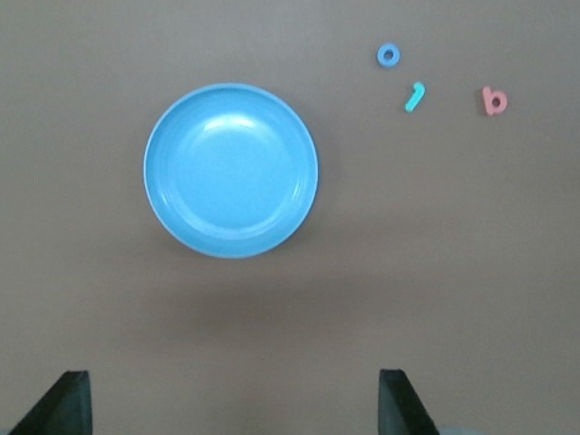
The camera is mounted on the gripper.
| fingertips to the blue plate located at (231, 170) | 3.3 cm left / 5.5 cm up / 41.6 cm forward |
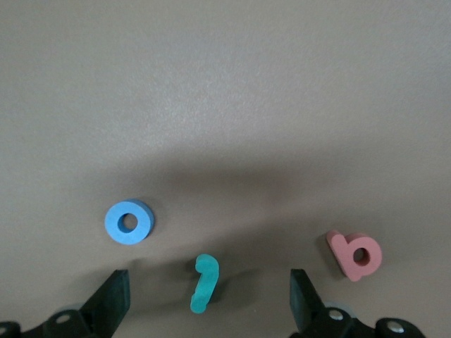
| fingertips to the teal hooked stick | 0.3 cm left / 0.1 cm down / 0.7 cm back |
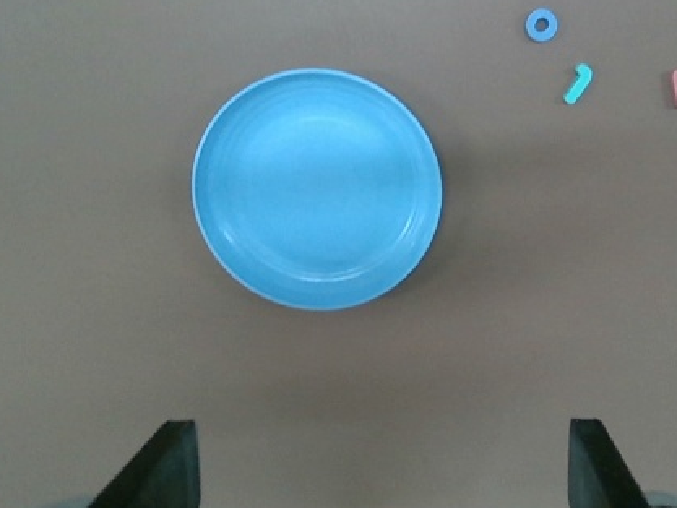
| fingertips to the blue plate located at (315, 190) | 8.1 cm left / 3.5 cm up / 35.9 cm forward |
